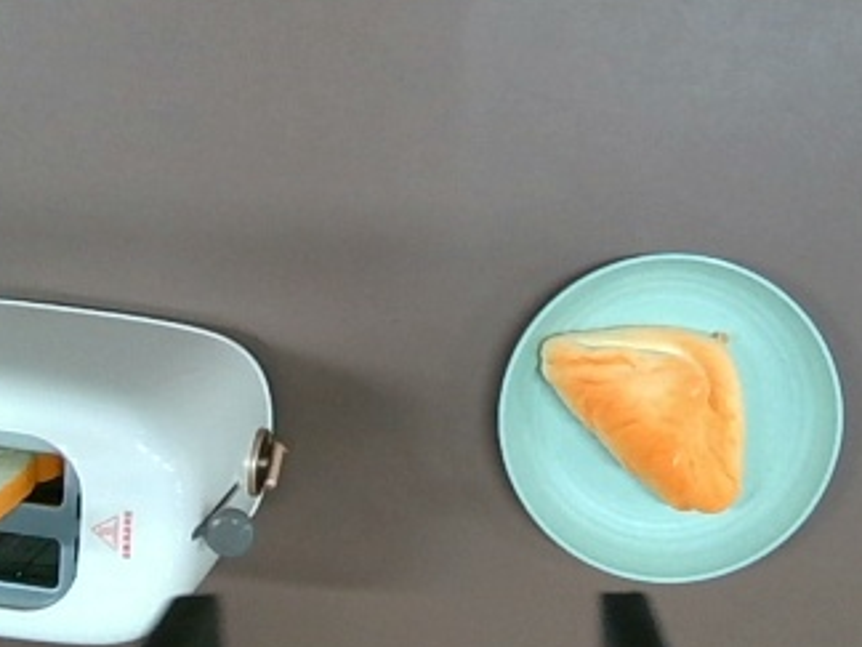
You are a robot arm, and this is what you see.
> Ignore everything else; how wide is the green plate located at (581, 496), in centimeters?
20.1
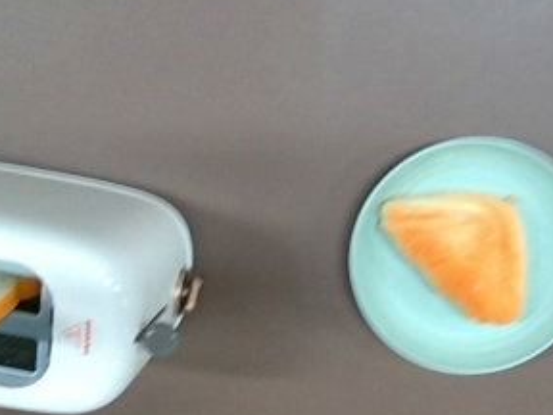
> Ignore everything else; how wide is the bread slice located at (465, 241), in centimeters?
9.6
